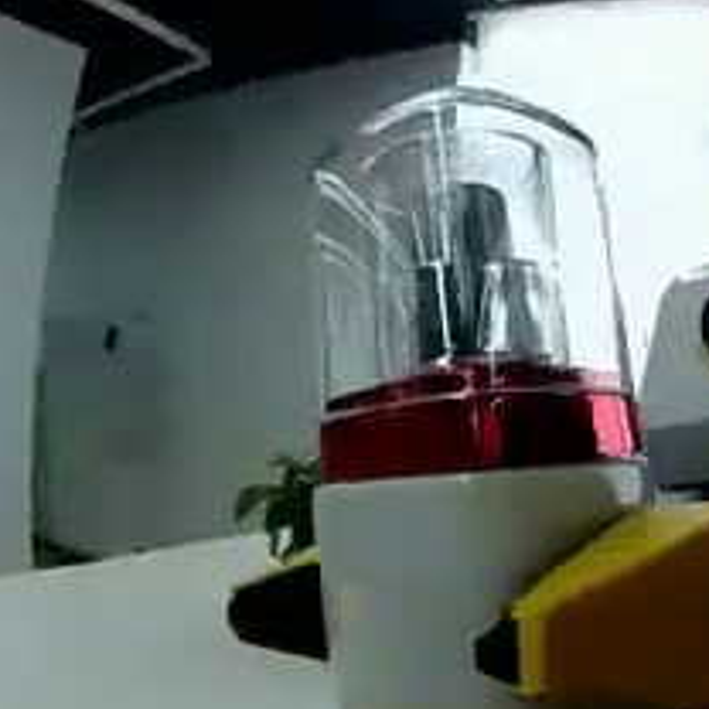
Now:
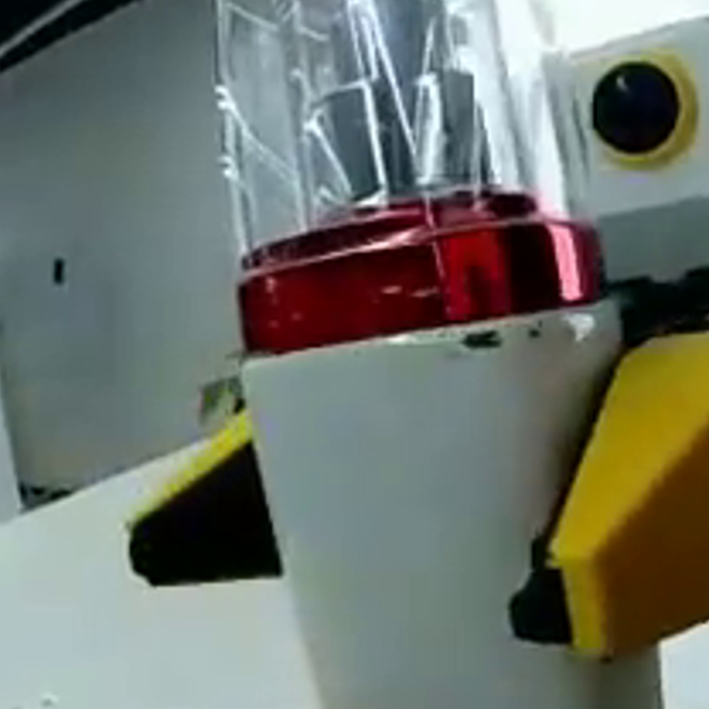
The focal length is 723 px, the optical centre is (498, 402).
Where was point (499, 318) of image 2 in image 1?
moved
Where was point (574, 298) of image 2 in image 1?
moved
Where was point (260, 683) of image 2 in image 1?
out of view
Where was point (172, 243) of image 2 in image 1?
[226, 337]
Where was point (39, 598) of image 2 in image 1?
[45, 657]
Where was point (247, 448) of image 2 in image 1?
moved
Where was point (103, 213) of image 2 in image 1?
[165, 292]
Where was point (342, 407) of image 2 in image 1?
moved
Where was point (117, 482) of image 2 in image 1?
[138, 561]
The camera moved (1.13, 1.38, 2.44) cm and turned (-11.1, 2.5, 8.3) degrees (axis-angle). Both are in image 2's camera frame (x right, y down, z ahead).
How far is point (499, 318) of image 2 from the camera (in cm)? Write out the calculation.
Same point in image 1: it moved, so can't triangulate
Estimated depth ≈ 6.8 cm
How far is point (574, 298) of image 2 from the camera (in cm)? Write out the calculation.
Same point in image 1: it moved, so can't triangulate
Estimated depth ≈ 7.3 cm
